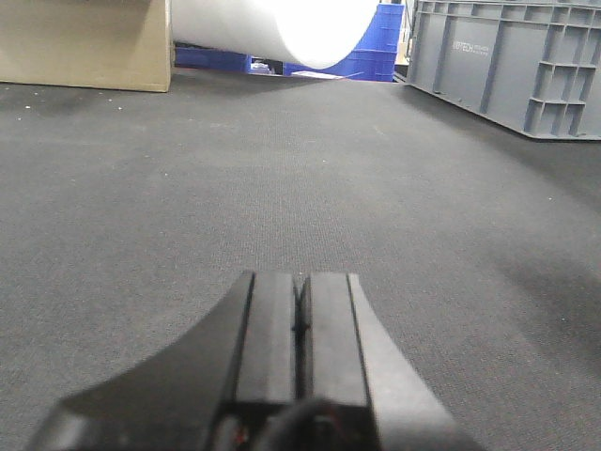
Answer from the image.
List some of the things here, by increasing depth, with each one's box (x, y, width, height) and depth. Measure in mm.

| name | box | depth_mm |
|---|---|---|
| gray plastic crate | [408, 0, 193, 140] | 828 |
| cardboard box | [0, 0, 173, 92] | 943 |
| white cylinder | [172, 0, 207, 69] | 1142 |
| blue plastic crate | [176, 47, 76, 26] | 1301 |
| blue plastic crate | [355, 4, 50, 48] | 1573 |
| blue plastic crate | [284, 50, 112, 32] | 1613 |

